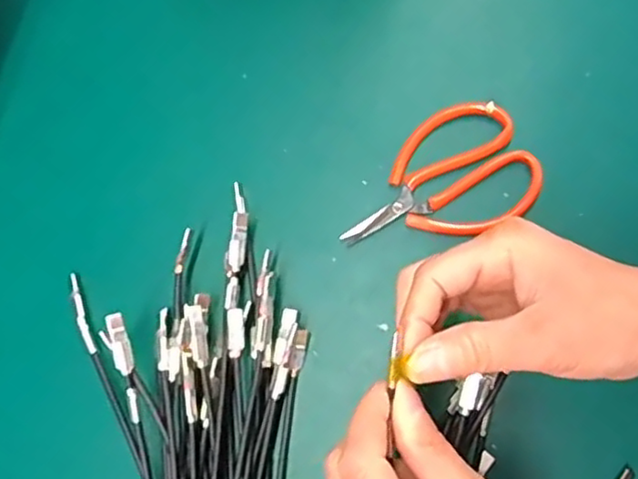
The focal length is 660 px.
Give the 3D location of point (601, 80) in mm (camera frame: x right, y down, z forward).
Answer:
(168, -95, 372)

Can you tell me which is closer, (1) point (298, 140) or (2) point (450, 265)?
(2) point (450, 265)

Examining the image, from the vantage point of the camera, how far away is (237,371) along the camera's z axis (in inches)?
14.16

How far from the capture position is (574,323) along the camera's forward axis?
9.52 inches

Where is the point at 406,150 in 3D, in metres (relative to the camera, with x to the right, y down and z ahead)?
(0.050, -0.051, 0.372)

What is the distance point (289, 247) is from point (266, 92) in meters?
0.095

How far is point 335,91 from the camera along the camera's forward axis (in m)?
0.395

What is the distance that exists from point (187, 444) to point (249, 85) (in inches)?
8.10

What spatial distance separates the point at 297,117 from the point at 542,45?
0.508 ft

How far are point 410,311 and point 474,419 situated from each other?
108mm

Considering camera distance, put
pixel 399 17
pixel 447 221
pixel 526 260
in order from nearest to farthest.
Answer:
pixel 526 260
pixel 447 221
pixel 399 17

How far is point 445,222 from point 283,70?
13.5 centimetres

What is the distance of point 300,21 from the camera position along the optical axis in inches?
15.95

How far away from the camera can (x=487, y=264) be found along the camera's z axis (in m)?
0.260

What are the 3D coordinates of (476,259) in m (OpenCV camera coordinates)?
(0.064, 0.008, 0.261)

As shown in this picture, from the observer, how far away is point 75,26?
0.437 m

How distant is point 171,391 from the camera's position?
0.357m

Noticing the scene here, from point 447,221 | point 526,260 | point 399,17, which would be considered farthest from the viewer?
point 399,17

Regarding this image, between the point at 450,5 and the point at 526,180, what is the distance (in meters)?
0.121

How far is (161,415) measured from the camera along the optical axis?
355 millimetres

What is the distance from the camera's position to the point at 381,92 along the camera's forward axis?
1.295 feet

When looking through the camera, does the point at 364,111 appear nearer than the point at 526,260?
No
